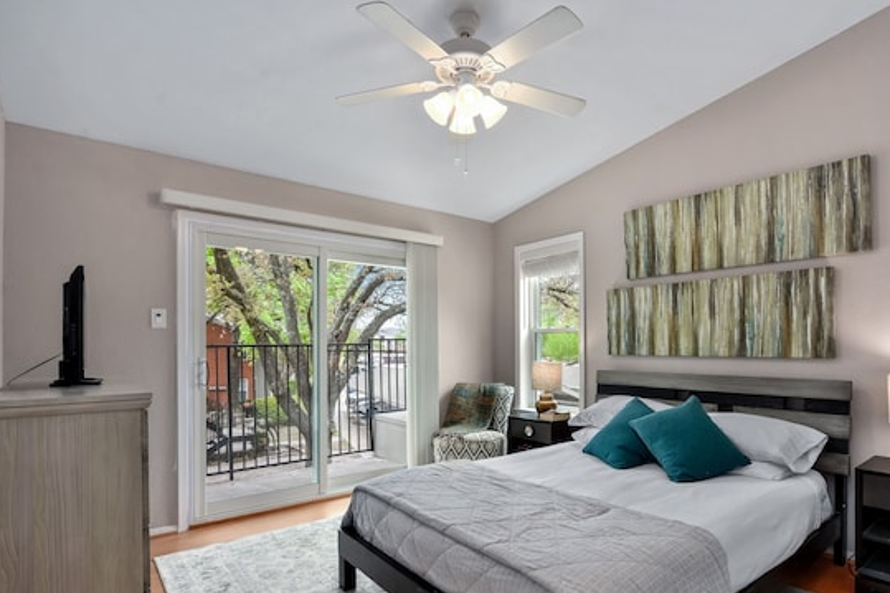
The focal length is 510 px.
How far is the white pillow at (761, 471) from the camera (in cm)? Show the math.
Endpoints: (737, 468), (790, 477)
Real size ≈ 27.6 cm
Apparent size = √((790 - 737)² + (477 - 468)²) = 54 px
Distance = focal length · real size / apparent size = 510 · 27.6 / 54 = 260.7 cm
